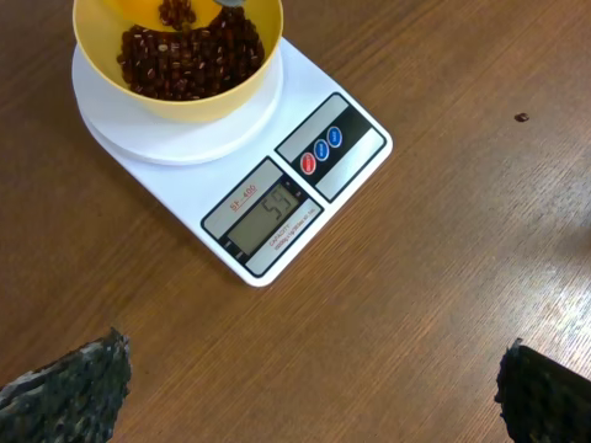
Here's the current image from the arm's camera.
Operator: my fingertips and the scale at (255, 172): how far apart (inches)?
Robot: About 8.0 in.
Operator: In this wrist-cam shot, is the bowl at (102, 23) right of the fingers?
Robot: No.
Operator: Please report the up or down distance, in the wrist camera image, between the gripper's pointing line and the bowl at (102, 23). Measure in inches.
Robot: Up by 2.9 in.
Operator: Is the bowl at (102, 23) beyond where the jaws end up after a 17 in advance along their pointing direction?
Robot: No.
